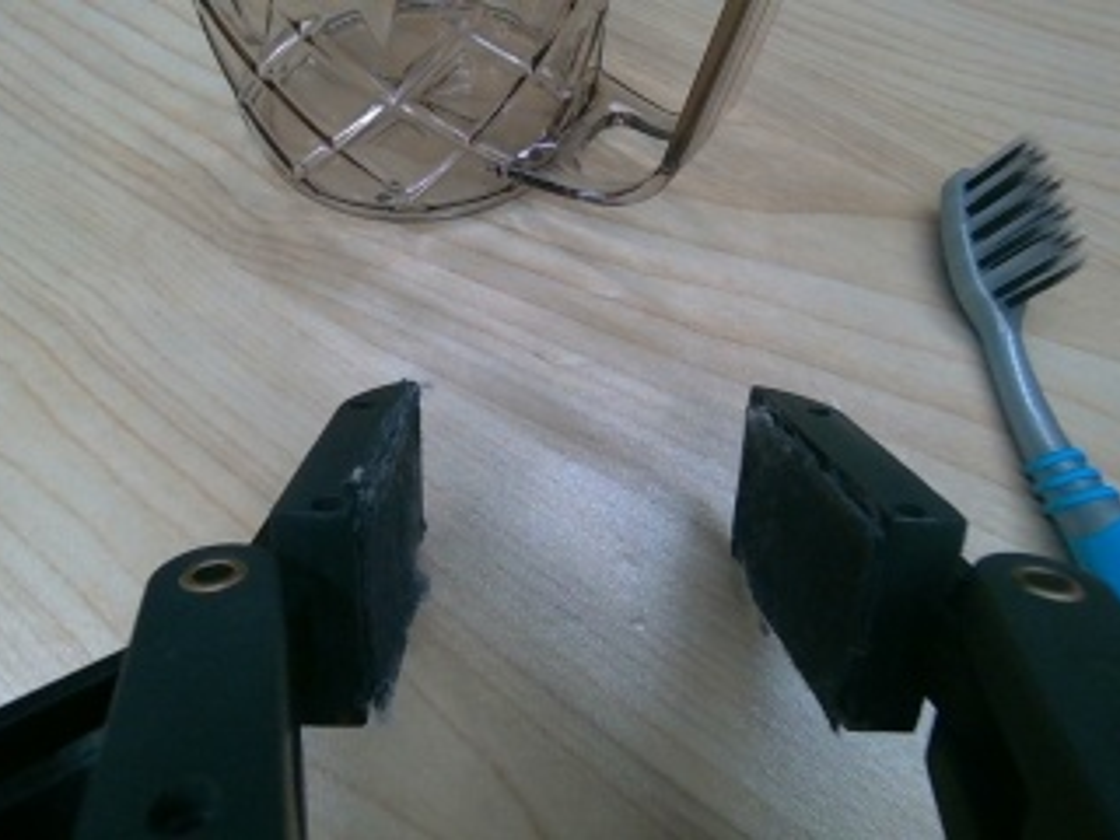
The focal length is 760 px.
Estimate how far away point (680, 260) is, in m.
0.138
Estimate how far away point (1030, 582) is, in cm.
6.4
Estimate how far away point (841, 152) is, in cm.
15.2
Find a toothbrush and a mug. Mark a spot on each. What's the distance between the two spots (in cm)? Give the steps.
Toothbrush: pixel (1009, 232), depth ≈ 12.4 cm
Mug: pixel (425, 106), depth ≈ 12.1 cm
Gap across the image ≈ 9.7 cm
Depth gap = 12.4 - 12.1 = 0.3 cm
Total distance = √(gap across the image² + depth gap²) = √(9.7² + 0.3²) = 9.7 cm
